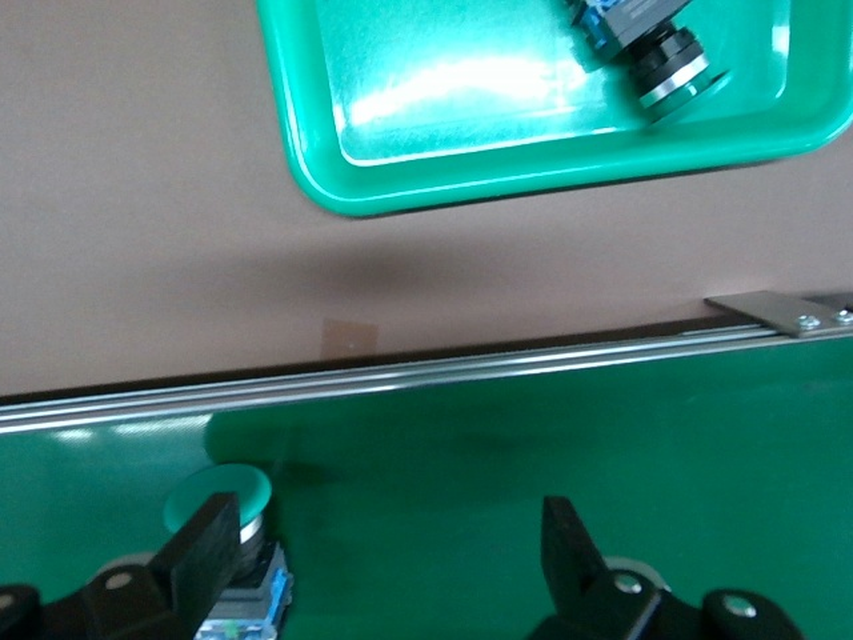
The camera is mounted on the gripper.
Which way in the onboard image, up or down, gets the tool pointing at the green tray @ <416, 103>?
Up
What distance along the pointing axis separates the jaws from the green tray @ <416, 103>? Use metres.
0.096 meters
How much more must the gripper move forward for its fingers to be level with the green button @ <244, 480>? Use metres.
0.043 meters
Horizontal alignment with the green button @ <244, 480> requires moving which way, left or right?
Left
In the left-right direction, how far is the green tray @ <416, 103> from the fingers? Use metres.
0.005 meters to the right
